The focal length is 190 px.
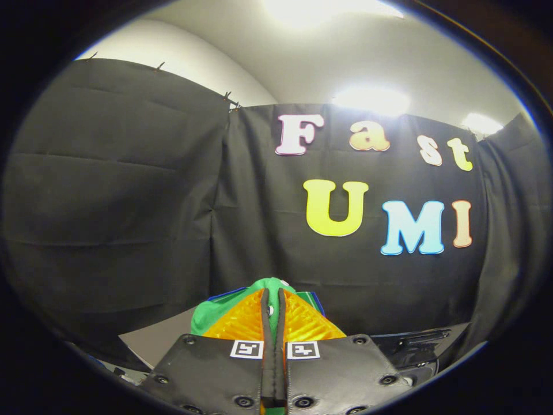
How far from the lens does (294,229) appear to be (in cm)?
90.4

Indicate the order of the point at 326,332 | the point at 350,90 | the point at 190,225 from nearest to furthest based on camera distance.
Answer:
the point at 326,332 < the point at 190,225 < the point at 350,90

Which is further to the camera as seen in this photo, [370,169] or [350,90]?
[350,90]

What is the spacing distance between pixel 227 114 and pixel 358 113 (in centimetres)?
82.4

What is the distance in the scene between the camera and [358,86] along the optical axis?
5.990 ft

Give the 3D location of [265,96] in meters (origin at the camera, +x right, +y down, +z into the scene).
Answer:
(-0.147, -1.658, 2.049)

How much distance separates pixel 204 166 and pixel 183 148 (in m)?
0.16

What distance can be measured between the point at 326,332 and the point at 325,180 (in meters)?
0.92

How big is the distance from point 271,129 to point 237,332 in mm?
1134

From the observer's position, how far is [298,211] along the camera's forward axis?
92.6cm

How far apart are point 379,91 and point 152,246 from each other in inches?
119.51

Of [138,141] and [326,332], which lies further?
[138,141]

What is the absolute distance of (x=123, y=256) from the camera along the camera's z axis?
1.774ft

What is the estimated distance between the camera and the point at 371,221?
83.2 centimetres

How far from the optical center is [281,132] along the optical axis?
1015 millimetres

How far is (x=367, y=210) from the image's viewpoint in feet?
2.79

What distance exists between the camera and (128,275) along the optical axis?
54.8 centimetres

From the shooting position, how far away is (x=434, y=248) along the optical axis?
682 mm

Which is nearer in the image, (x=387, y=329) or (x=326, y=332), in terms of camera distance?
(x=326, y=332)

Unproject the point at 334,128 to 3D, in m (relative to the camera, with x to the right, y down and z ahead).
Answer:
(0.340, -0.533, 0.982)

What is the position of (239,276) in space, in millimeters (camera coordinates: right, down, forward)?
(-193, 406, 901)

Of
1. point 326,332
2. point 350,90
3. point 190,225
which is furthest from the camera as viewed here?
point 350,90

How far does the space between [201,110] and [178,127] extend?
21.5 cm
